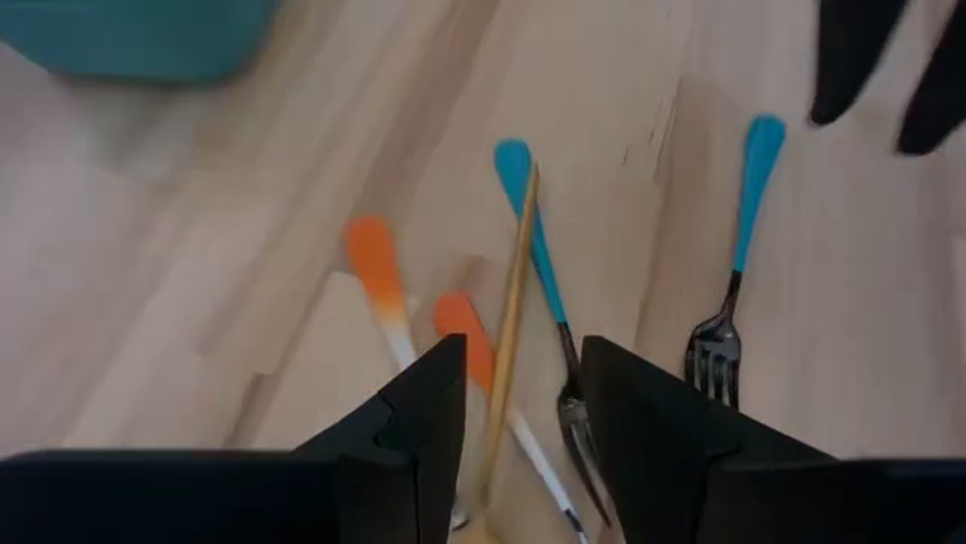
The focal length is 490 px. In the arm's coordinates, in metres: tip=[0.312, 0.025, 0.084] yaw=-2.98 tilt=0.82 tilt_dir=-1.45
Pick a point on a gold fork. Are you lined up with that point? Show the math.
Gold fork: at (513, 287)
Going straight down, the gripper lands at: (505, 430)
Error right in the image ≈ 0.005 m
Error up in the image ≈ 0.059 m
Image right, in the arm's axes = (cos(yaw), sin(yaw)) = (cos(-2.98), sin(-2.98)) = (-0.987, -0.161)
Image up, in the arm's axes = (-sin(yaw), cos(yaw)) = (0.161, -0.987)
Move = error right · image right + error up · image up = 0.005 · (-0.987, -0.161) + 0.059 · (0.161, -0.987) = (0.005, -0.059) m
New position = tip + move = (0.312, 0.025) + (0.005, -0.059) = (0.317, -0.034) m
Length of the move = √(0.005² + (-0.059)²) = 0.059 m
Lined up (within 0.02 m)? 0.059 ≥ 0.02, so no
